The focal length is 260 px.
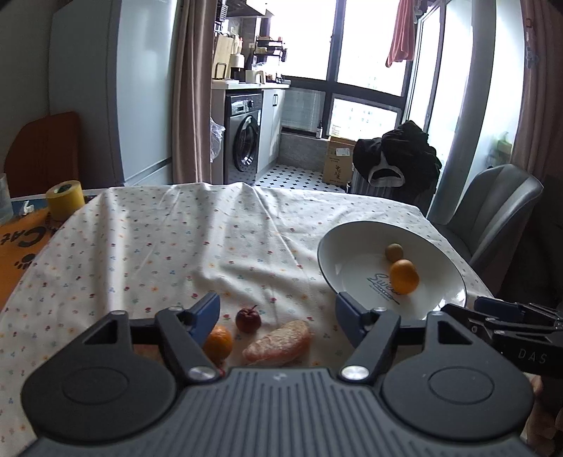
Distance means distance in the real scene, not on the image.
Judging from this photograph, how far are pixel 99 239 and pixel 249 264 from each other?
0.762ft

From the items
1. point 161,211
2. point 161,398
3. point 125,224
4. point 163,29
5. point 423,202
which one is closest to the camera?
point 161,398

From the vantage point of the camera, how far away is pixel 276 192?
516mm

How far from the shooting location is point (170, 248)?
33.7 cm

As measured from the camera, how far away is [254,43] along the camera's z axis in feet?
7.198

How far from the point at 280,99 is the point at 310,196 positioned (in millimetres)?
2212

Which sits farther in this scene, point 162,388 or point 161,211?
point 161,211

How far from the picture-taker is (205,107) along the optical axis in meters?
1.132

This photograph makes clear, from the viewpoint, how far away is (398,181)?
43.59 inches

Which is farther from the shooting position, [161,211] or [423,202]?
[423,202]

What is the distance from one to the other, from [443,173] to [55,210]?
1.505m

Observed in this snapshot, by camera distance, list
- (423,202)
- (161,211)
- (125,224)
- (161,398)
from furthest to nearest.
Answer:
1. (423,202)
2. (161,211)
3. (125,224)
4. (161,398)

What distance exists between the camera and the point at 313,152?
8.717 feet

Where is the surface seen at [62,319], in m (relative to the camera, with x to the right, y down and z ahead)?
(-0.240, 0.094, 0.204)

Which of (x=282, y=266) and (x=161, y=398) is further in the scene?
(x=282, y=266)

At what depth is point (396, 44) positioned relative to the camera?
1486mm

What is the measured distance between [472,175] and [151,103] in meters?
1.496

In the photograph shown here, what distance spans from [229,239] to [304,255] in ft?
0.356

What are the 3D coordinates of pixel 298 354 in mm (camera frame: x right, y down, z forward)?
(17, 107, 216)

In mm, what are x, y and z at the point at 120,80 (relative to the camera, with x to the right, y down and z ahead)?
(-546, -532, 662)

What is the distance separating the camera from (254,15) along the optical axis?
1698mm

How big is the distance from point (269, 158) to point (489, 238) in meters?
2.139

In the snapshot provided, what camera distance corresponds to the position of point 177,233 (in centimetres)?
36.7
